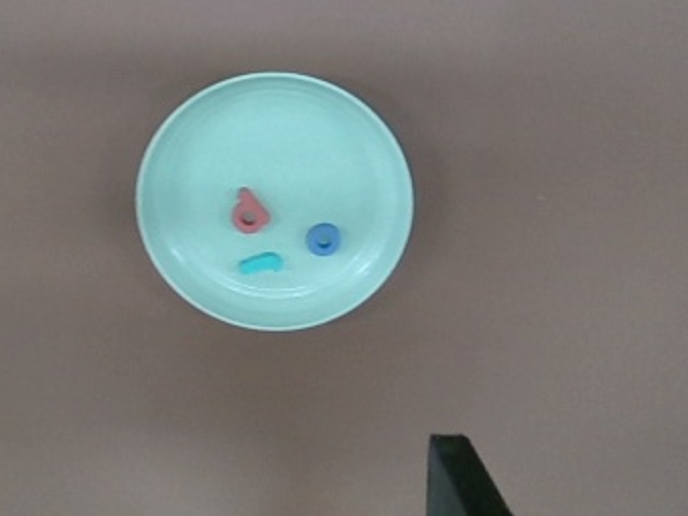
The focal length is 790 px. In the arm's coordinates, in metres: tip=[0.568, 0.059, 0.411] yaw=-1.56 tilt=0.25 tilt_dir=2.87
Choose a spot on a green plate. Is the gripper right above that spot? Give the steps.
Green plate: at (201, 147)
Spot straight below the gripper: (272, 53)
Offset right in the picture ≈ -0.053 m
Offset up in the picture ≈ -0.067 m
Picture right, in the arm's axes = (cos(yaw), sin(yaw)) = (cos(-1.56), sin(-1.56)) = (0.011, -1.000)
Picture up, in the arm's axes = (-sin(yaw), cos(yaw)) = (1.000, 0.011)
Move = offset right * picture right + offset up * picture up = -0.053 * (0.011, -1.000) + (-0.067) * (1.000, 0.011) = (-0.068, 0.052) m
Target = tip + move = (0.568, 0.059) + (-0.068, 0.052) = (0.500, 0.111) m
Length of the move = sqrt((-0.068)^2 + 0.052^2) = 0.086 m
Lined up (within 0.02 m)? 0.086 >= 0.02, so no
